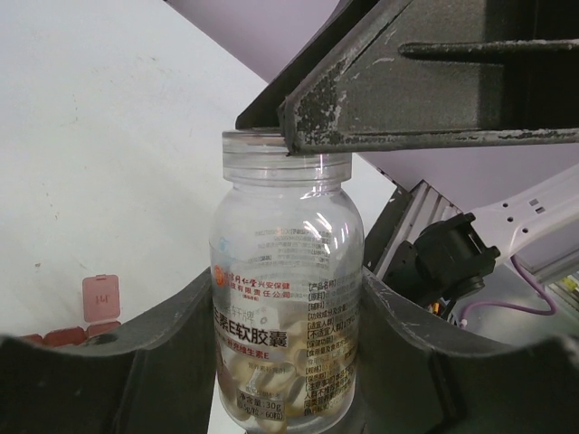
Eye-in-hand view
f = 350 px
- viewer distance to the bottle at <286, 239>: 10.1 cm
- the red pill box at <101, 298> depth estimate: 30.8 cm
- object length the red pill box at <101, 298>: 4.0 cm
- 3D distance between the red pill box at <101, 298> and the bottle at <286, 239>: 27.3 cm
